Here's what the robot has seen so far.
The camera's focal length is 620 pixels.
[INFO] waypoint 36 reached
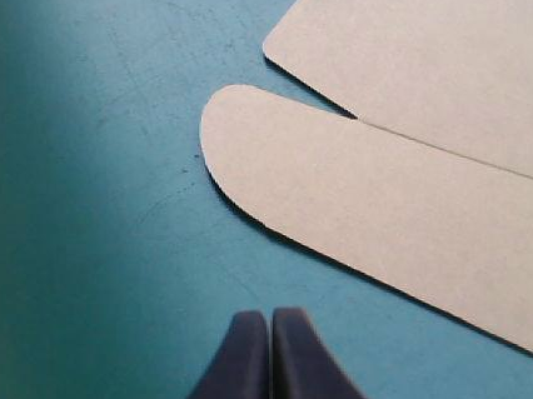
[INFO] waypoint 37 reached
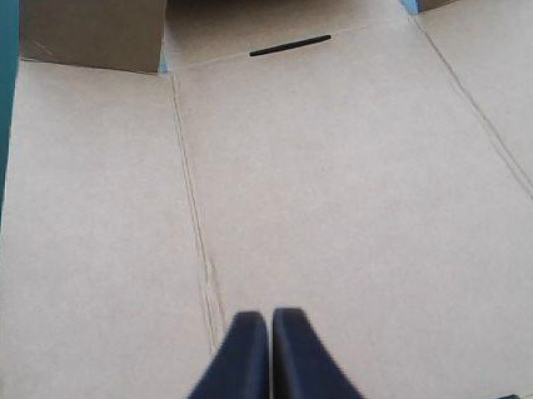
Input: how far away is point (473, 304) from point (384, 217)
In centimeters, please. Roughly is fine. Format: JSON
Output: {"estimate_cm": 7}
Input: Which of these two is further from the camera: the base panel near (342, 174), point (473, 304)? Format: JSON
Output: {"estimate": "base panel near (342, 174)"}
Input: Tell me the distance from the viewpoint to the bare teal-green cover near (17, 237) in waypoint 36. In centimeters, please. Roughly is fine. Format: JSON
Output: {"estimate_cm": 35}
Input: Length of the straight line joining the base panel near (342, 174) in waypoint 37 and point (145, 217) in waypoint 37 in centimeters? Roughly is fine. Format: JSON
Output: {"estimate_cm": 12}
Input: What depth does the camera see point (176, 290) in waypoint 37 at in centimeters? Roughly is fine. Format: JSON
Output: {"estimate_cm": 32}
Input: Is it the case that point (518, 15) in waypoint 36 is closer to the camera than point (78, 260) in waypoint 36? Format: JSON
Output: {"estimate": false}
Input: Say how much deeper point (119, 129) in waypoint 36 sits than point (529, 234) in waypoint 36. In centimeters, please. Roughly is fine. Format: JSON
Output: {"estimate_cm": 9}
